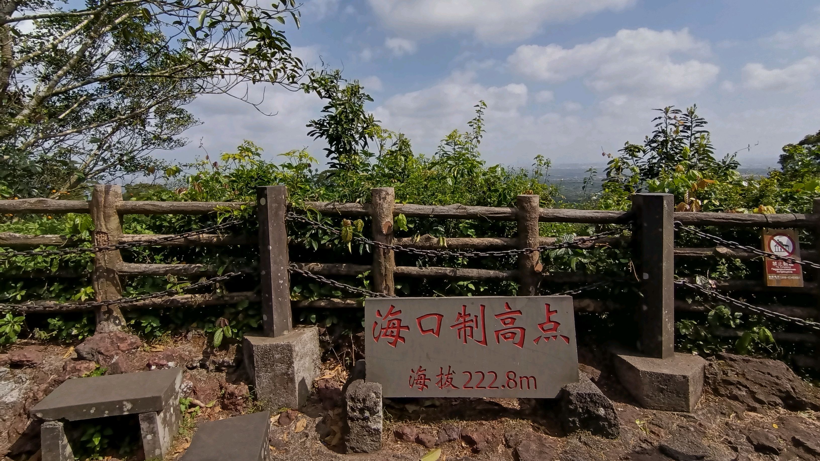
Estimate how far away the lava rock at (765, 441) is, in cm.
283.2
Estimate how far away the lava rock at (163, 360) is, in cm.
351.6
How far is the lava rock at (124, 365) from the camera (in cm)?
332.4
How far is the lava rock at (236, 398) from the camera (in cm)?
330.3
